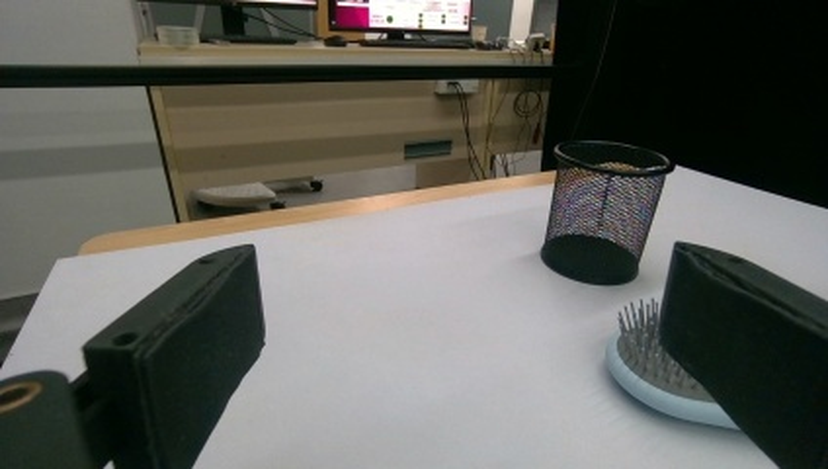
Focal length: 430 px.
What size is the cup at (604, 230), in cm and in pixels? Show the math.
Actual span ≈ 12.6 cm
Endpoints: (597, 284), (616, 143)
Span in the image = √((616 − 597)² + (284 − 143)²) = 142 px
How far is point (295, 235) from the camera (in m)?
0.409
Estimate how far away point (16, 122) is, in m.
1.064
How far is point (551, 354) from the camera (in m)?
0.268
